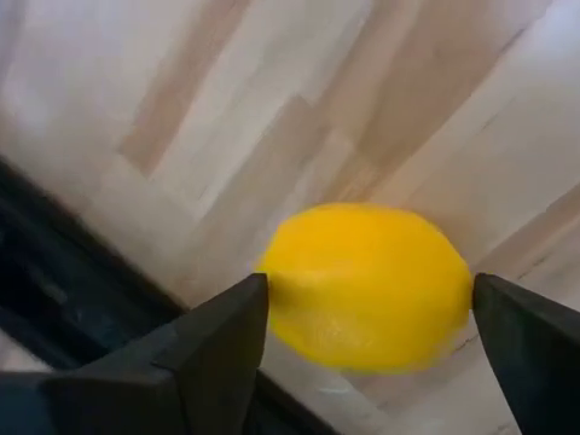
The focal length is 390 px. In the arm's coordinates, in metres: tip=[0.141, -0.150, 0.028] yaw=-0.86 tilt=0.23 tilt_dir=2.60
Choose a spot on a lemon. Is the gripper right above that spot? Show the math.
Lemon: pixel (366, 286)
Where the gripper would land: (373, 289)
Error right in the image ≈ -0.002 m
Error up in the image ≈ 0.004 m
Image right, in the arm's axes = (cos(yaw), sin(yaw)) = (cos(-0.86), sin(-0.86)) = (0.652, -0.758)
Image up, in the arm's axes = (-sin(yaw), cos(yaw)) = (0.758, 0.652)
Move = error right · image right + error up · image up = -0.002 · (0.652, -0.758) + 0.004 · (0.758, 0.652) = (0.002, 0.004) m
New position = tip + move = (0.141, -0.150) + (0.002, 0.004) = (0.143, -0.146) m
Length of the move = √(0.002² + 0.004²) = 0.004 m
Lined up (within 0.02 m)? 0.004 < 0.02, so yes
